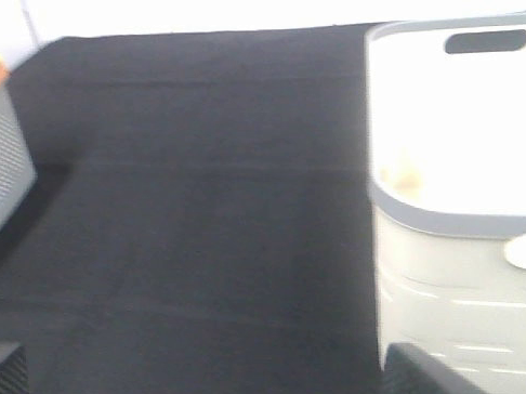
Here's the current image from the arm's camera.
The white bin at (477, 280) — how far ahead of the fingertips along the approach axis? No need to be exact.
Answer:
The white bin at (477, 280) is 22 cm ahead.
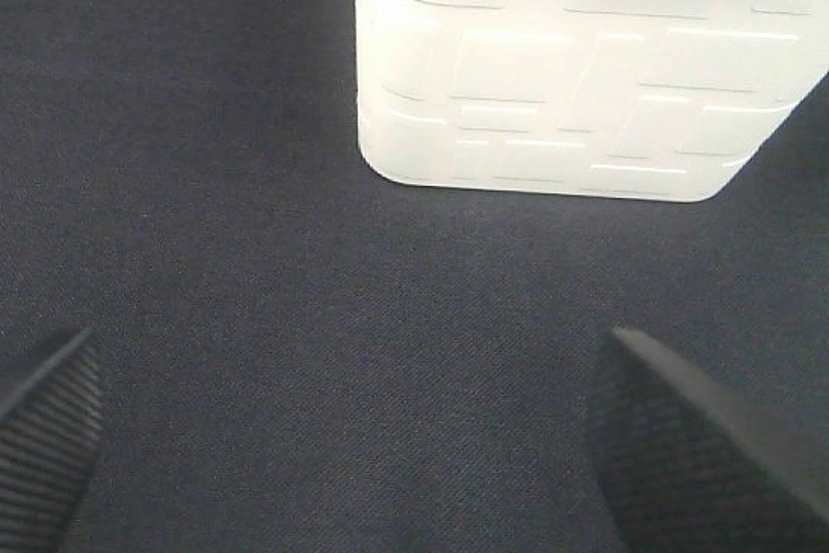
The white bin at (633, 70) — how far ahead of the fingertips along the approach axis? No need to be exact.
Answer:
The white bin at (633, 70) is 23 cm ahead.
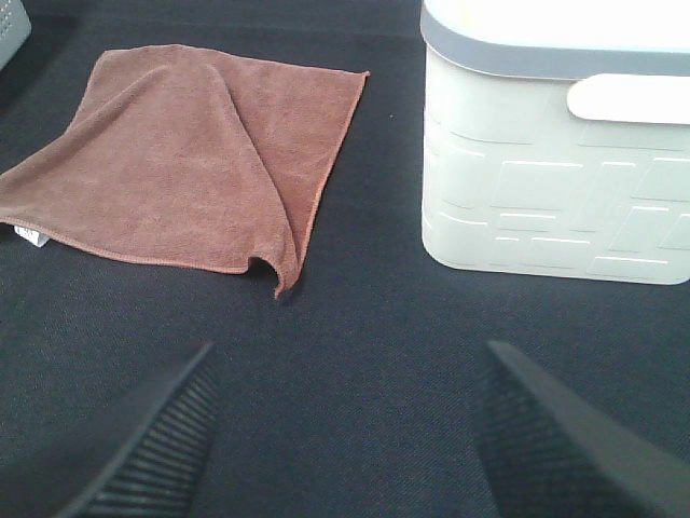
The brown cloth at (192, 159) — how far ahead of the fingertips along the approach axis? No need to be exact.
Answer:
The brown cloth at (192, 159) is 42 cm ahead.
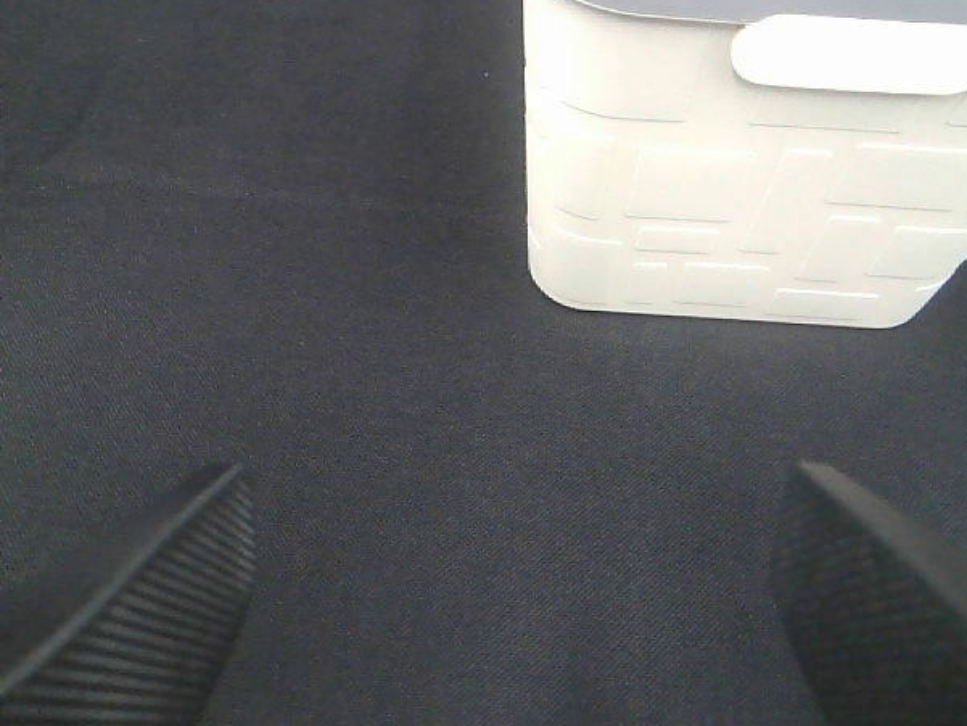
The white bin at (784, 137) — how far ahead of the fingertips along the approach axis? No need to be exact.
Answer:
The white bin at (784, 137) is 21 cm ahead.
